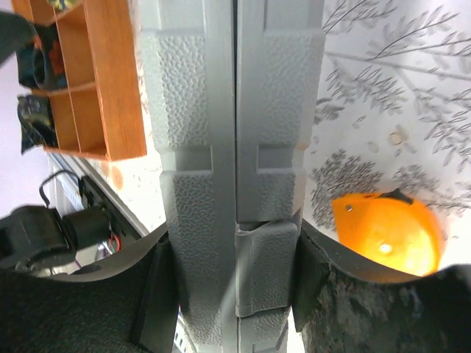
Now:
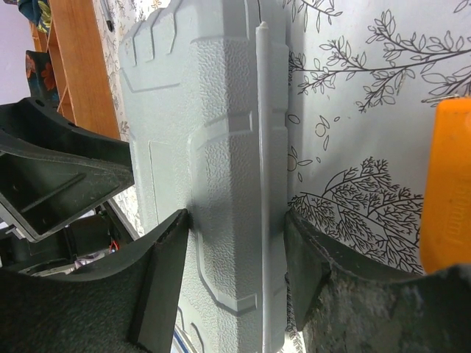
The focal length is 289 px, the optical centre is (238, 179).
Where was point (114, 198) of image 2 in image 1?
[118, 192]
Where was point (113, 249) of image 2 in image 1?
[114, 243]
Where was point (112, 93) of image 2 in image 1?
[140, 95]
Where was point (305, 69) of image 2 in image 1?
[435, 188]
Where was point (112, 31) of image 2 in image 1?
hidden
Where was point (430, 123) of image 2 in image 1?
out of view
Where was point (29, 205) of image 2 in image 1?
hidden
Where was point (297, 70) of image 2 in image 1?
[426, 186]
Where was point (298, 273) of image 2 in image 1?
on the gripper
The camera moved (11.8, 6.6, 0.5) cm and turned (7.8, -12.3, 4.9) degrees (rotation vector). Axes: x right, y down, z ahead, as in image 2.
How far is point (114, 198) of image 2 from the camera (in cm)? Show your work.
Match in image 1: (118, 192)
Lens distortion: small
Corrected for the turn = (118, 192) rotated by (-7.8, 12.3, -4.9) degrees = (187, 237)
Shift in x = 187 - 114 = 73 px
Pixels from centre = 187 - 238 = -51 px
Depth = (focal length · move right - pixels from centre · move ahead) / shift = (289 · 11.8 - (-51) · 0.5) / 73 = (3410.2 - (-25.5)) / 73 = 3435.7 / 73 = 47.1 cm
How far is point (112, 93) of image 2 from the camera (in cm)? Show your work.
Match in image 1: (140, 95)
Lens distortion: small
Corrected for the turn = (140, 95) rotated by (-7.8, 12.3, -4.9) degrees = (203, 145)
Shift in x = 203 - 112 = 91 px
Pixels from centre = 203 - 238 = -35 px
Depth = (focal length · move right - pixels from centre · move ahead) / shift = (289 · 11.8 - (-35) · 0.5) / 91 = (3410.2 - (-17.5)) / 91 = 3427.7 / 91 = 37.7 cm
